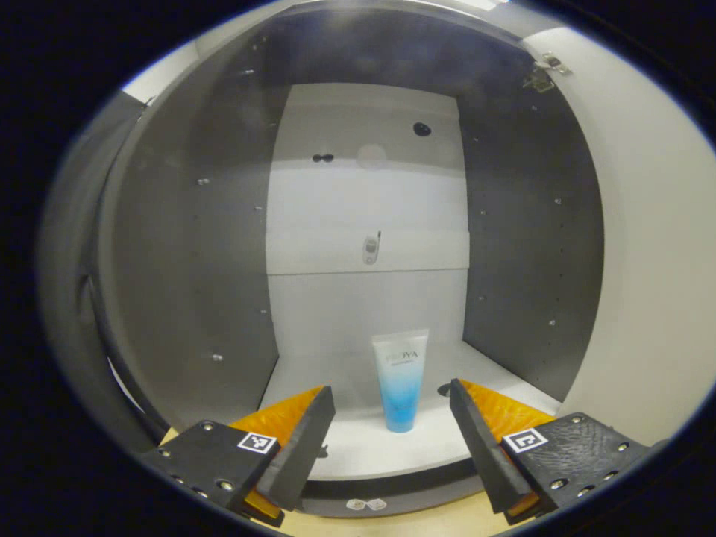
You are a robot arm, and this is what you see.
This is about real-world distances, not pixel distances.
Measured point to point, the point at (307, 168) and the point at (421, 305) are 34.5 cm apart.
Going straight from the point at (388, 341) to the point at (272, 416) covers 12.1 cm.
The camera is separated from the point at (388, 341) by 19.2 cm.
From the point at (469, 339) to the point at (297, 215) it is 41.0 cm.
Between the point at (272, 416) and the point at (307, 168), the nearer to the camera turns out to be the point at (272, 416).
